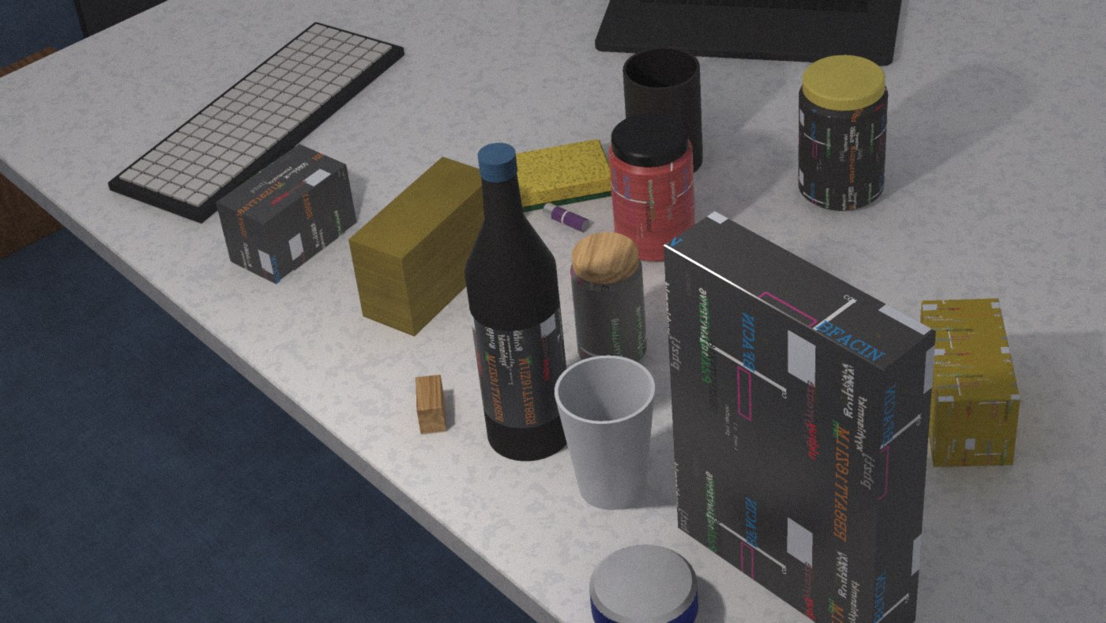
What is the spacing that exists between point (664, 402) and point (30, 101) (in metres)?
0.903

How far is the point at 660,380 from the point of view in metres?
1.686

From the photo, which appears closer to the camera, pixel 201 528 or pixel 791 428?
pixel 791 428

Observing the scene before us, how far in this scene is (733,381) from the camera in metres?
1.373

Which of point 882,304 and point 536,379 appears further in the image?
point 536,379

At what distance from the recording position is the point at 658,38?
83.04 inches

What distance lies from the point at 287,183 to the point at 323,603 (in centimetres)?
73.3

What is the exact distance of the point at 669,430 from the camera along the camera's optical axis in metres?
1.635

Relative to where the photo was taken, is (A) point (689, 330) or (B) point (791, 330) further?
(A) point (689, 330)

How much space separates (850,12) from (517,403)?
78.0 centimetres

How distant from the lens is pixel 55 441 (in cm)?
264.7

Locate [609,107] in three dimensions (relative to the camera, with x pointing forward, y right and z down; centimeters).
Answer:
(203.1, 6.2, -22.2)

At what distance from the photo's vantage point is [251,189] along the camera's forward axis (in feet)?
6.018

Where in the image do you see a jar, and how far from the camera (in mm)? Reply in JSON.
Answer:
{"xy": [652, 181], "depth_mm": 1750}

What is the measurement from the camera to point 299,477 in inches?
100.49

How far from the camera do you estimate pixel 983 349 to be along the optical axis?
1569 millimetres

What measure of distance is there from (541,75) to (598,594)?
806mm

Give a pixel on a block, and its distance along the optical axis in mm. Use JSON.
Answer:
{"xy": [430, 404], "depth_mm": 1641}

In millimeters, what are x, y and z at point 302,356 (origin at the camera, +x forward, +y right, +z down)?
(1752, -237, 42)
